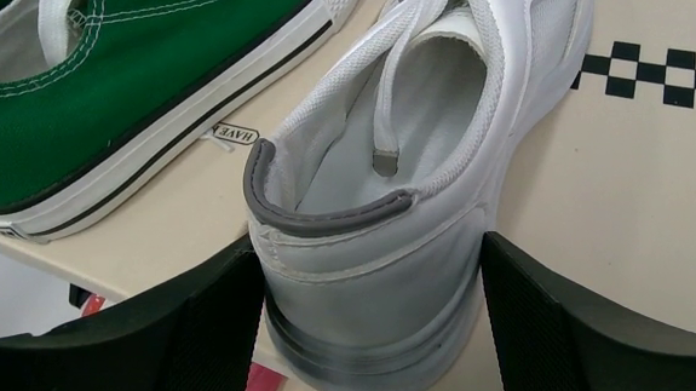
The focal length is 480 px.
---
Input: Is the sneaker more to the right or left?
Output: left
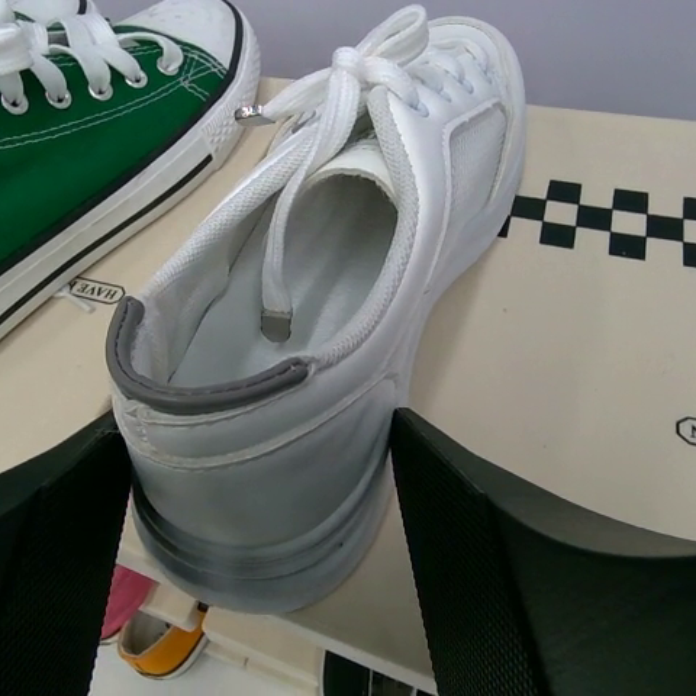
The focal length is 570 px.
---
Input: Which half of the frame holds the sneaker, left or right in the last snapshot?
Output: left
